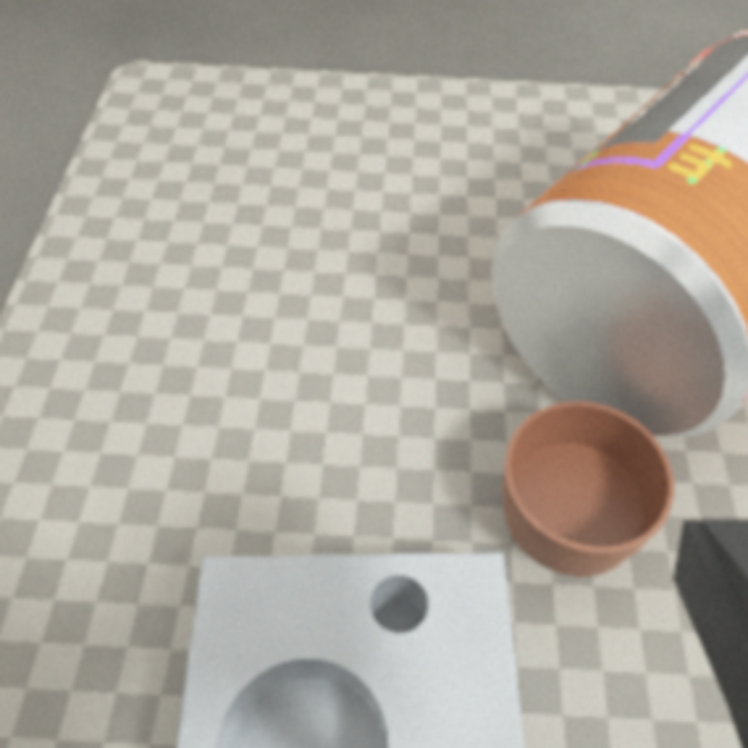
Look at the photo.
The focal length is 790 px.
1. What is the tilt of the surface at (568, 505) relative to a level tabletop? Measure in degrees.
0°.
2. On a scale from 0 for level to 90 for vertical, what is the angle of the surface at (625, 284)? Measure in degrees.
90°.
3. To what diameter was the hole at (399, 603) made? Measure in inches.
0.5 inches.
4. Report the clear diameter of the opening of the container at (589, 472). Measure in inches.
1.5 inches.
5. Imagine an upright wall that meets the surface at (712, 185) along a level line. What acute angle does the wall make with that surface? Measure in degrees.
83°.
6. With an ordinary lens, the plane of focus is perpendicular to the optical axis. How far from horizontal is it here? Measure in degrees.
35°.
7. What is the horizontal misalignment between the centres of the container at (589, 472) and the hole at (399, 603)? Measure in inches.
2.2 inches.
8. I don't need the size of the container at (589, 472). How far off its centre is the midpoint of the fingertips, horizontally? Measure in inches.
3.2 inches.
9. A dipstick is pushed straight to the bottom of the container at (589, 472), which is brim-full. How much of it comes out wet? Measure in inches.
0.6 inches.
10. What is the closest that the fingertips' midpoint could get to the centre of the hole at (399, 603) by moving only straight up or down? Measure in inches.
1.0 inches.
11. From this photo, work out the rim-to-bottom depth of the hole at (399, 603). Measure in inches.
0.7 inches.
